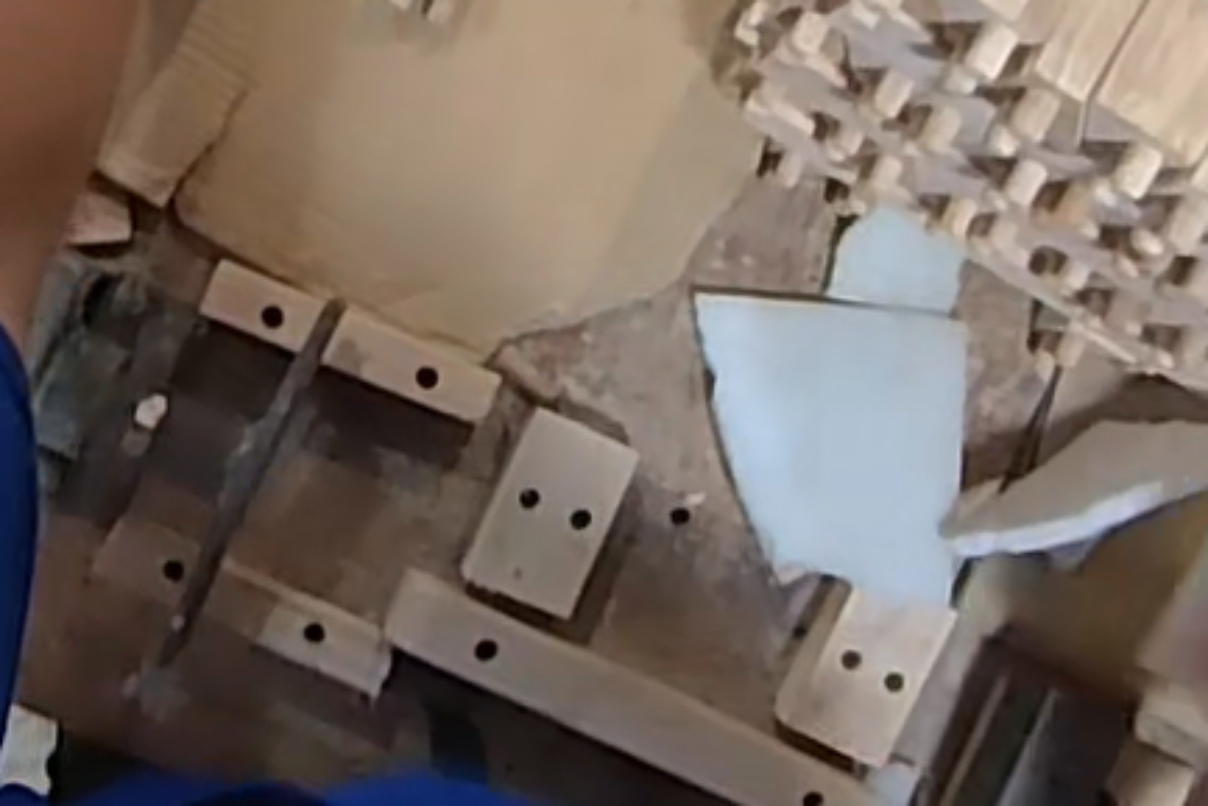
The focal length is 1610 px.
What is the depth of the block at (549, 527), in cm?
68.7
